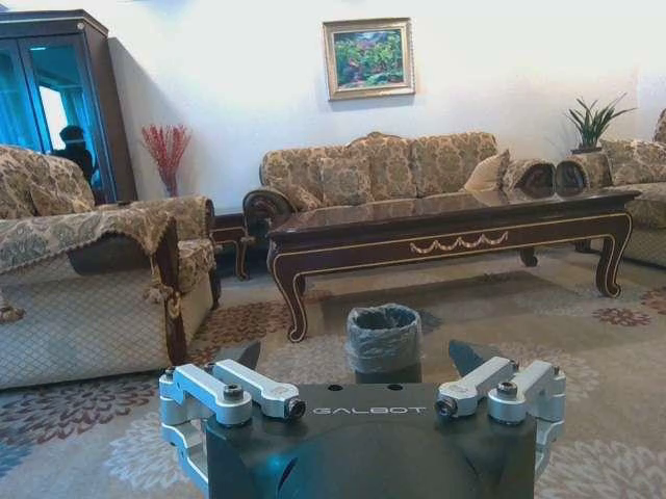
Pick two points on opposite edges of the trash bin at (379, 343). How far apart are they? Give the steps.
Physical span: about 22.6 cm
Edges: (346, 343), (419, 343)
Span in the image = 419 - 346 = 73 px
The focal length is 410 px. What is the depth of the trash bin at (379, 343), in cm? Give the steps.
Depth = focal length * physical span / span in the image = 410 * 22.6 / 73 = 126.9 cm
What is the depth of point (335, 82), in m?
3.644
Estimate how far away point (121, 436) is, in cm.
126.5
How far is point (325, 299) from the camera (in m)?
2.416
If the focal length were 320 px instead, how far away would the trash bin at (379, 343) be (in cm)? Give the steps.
Depth = focal length * physical span / span in the image = 320 * 22.6 / 73 = 99.1 cm
